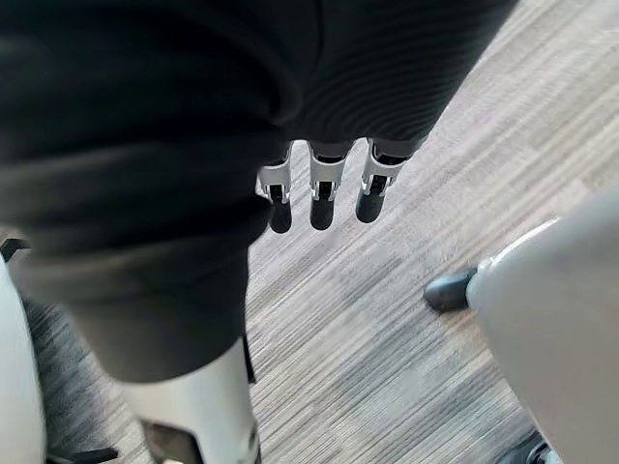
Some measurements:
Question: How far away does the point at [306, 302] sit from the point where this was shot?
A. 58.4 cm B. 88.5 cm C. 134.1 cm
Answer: A. 58.4 cm

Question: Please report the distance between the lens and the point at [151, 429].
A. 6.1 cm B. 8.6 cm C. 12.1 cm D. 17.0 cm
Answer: A. 6.1 cm

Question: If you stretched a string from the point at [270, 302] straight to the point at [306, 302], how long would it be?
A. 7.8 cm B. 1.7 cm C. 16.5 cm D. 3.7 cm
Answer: A. 7.8 cm

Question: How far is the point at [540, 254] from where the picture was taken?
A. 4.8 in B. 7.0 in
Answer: B. 7.0 in

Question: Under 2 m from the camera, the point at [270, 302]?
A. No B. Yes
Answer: B. Yes

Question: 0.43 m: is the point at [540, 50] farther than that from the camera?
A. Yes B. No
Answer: A. Yes

